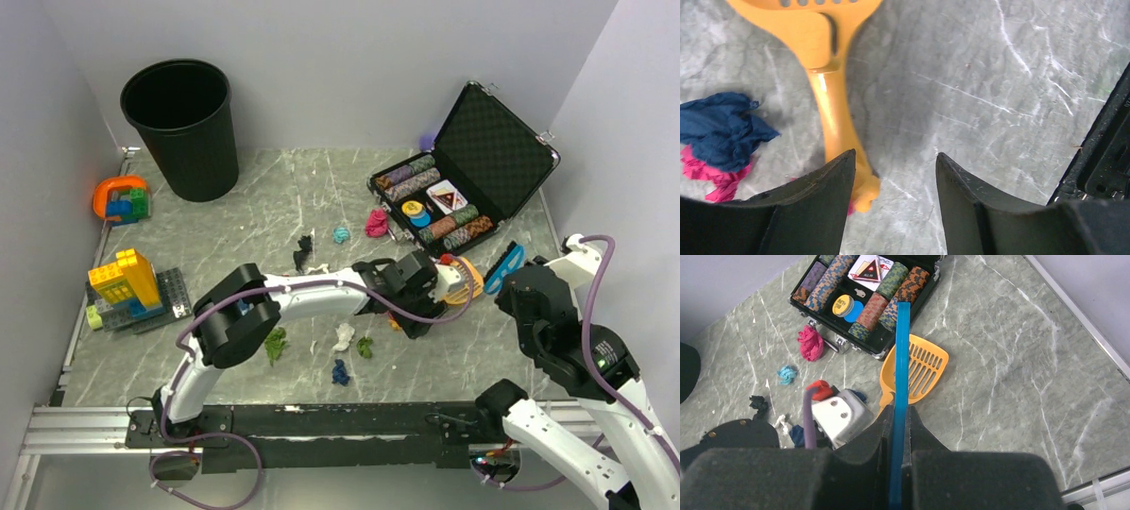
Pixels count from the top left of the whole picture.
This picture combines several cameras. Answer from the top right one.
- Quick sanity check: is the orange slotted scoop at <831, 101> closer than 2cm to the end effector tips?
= No
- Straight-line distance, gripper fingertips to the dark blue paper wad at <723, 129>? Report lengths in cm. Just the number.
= 10.5
